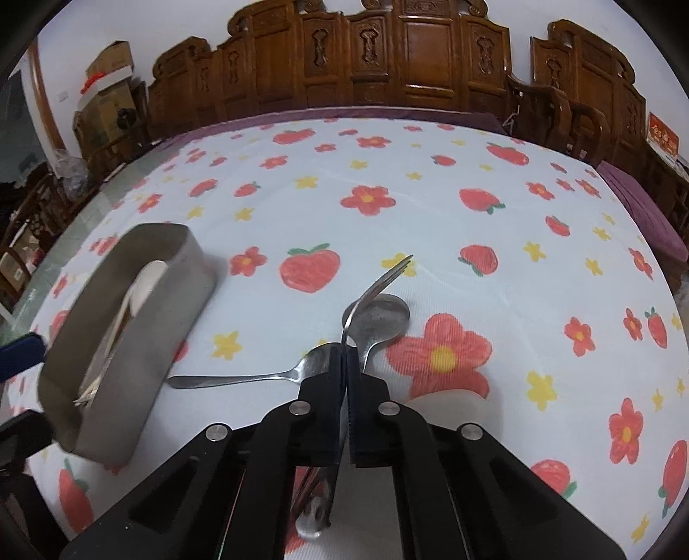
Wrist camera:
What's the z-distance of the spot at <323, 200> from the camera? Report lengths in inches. The spot at <323, 200> sits about 10.8 inches away.
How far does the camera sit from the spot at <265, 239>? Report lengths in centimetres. I'd estimate 24.4 centimetres.
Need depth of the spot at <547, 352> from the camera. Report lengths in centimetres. It's roughly 14.4 centimetres from the lens.
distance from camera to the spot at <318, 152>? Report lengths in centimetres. Roughly 36.2 centimetres from the viewpoint.
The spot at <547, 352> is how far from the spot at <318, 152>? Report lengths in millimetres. Approximately 380 millimetres.
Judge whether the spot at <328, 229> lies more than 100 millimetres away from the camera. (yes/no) yes
